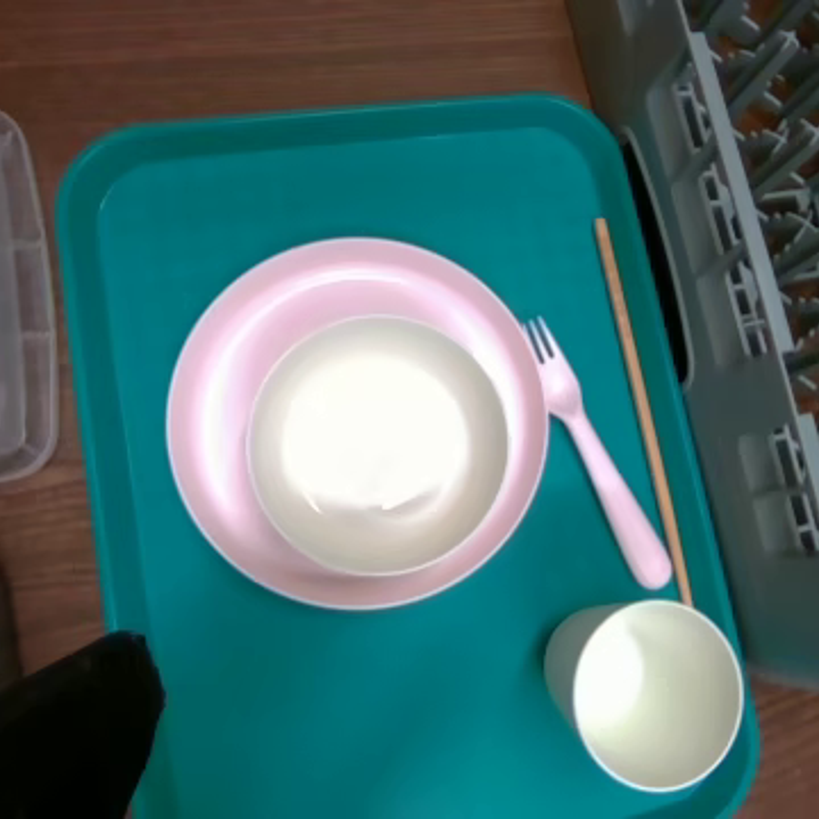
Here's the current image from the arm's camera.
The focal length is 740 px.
Depth-wise, along the approach, the white cup seen at (642, 669) lies in front of the fingers by two hundred two millimetres.
Measured from the fingertips, the bowl seen at (376, 428) is two hundred ninety-three millimetres away.
To grasp the white cup seen at (642, 669), the jaws have to slide right.
